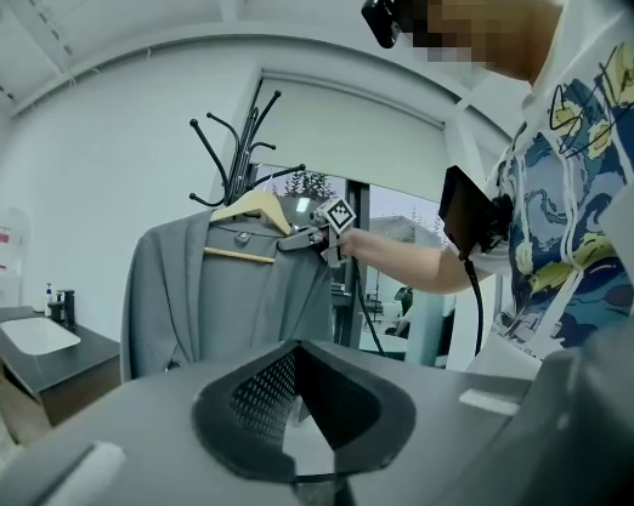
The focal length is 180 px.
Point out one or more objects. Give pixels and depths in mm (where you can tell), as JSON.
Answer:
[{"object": "rack", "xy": [241, 155], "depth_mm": 503}, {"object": "jacket", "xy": [215, 296]}]

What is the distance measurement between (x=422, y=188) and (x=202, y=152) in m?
1.291

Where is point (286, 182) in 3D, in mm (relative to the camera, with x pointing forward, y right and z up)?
(1078, -186, 437)

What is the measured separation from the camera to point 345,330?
39.38 inches

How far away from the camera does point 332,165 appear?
996mm

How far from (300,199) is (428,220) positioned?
95.4 cm

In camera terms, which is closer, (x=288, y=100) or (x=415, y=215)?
(x=288, y=100)

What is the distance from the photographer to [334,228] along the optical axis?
43.1 cm

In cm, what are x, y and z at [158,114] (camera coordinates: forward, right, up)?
(67.0, -88.1, 80.3)

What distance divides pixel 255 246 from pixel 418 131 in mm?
1509

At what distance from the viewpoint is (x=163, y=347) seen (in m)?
0.280

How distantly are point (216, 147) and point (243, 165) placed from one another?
37.4cm

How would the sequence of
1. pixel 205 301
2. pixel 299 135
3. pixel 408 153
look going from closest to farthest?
pixel 205 301
pixel 299 135
pixel 408 153

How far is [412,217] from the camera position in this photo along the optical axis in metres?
1.239

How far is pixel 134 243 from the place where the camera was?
0.590m

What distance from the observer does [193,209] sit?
656 mm

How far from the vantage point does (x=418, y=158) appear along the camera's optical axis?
1137 millimetres

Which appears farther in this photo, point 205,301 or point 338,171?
point 338,171
